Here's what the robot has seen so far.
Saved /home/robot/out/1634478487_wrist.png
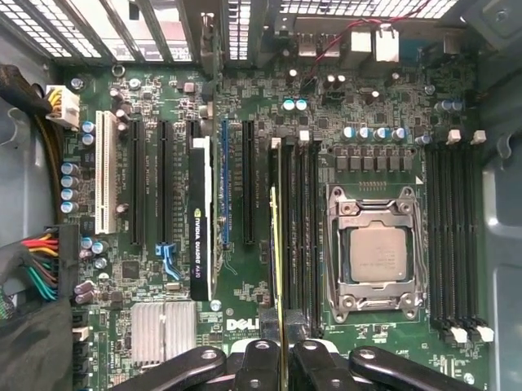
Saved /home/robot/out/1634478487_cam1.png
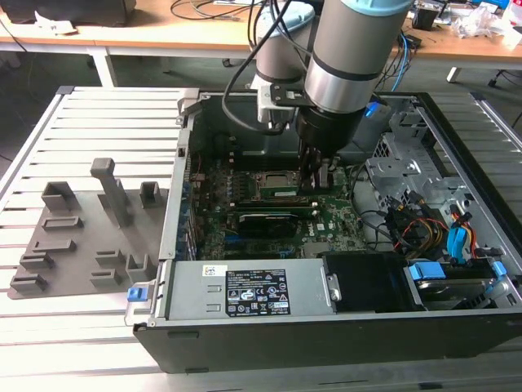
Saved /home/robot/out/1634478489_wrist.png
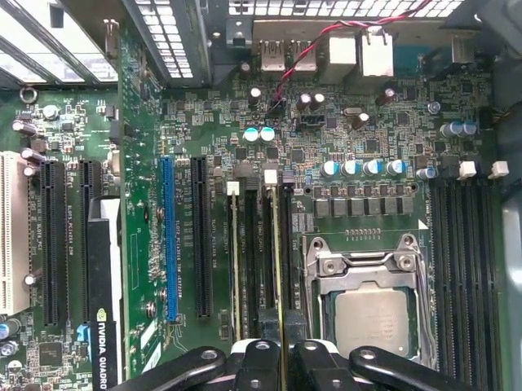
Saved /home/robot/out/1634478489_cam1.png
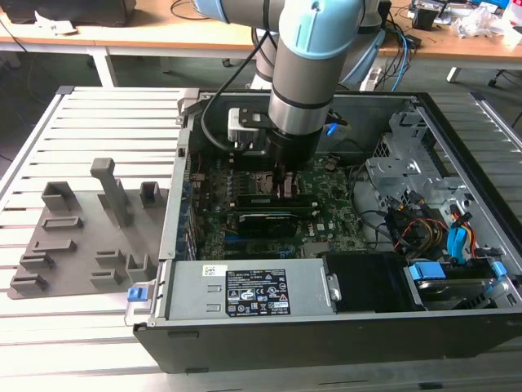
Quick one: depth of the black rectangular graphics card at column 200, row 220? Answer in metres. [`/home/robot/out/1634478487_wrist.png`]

It's 0.17 metres away.

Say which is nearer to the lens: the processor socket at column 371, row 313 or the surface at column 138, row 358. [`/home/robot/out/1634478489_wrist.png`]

The closer one is the surface at column 138, row 358.

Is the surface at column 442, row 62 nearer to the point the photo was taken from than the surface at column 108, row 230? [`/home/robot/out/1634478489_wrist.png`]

nope

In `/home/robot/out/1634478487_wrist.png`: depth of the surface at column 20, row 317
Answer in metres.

About 0.16 metres from the camera.

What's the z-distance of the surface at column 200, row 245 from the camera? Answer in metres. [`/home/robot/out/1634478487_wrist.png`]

About 0.17 metres.

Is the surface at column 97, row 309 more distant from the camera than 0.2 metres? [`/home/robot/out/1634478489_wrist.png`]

nope

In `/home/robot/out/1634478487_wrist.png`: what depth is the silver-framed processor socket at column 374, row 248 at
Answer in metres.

It's about 0.24 metres away.

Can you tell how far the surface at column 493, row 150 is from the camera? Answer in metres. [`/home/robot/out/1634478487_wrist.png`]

It's roughly 0.25 metres from the lens.

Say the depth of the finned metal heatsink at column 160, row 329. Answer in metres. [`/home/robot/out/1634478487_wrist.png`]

That's 0.23 metres.

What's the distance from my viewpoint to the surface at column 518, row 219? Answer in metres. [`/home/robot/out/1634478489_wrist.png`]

About 0.20 metres from the camera.

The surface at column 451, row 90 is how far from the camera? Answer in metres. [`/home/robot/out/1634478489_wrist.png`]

Close to 0.20 metres.

